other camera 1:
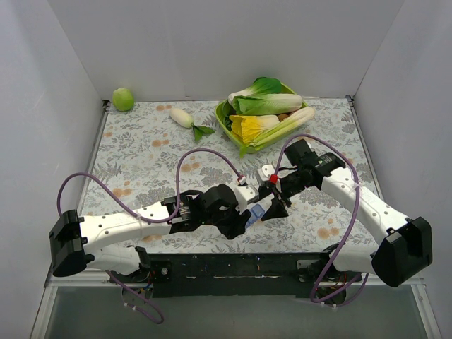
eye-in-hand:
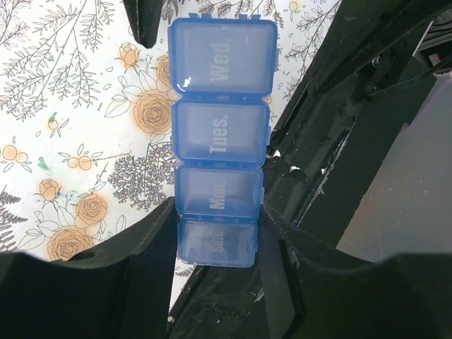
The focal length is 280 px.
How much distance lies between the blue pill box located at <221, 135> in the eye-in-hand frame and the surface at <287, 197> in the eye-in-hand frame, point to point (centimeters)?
19.7 cm

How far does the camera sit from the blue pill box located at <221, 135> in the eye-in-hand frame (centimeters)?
11.5 cm

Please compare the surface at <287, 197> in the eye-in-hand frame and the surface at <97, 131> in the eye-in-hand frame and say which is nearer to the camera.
the surface at <97, 131> in the eye-in-hand frame

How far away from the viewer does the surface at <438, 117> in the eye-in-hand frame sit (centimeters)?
32.1 cm

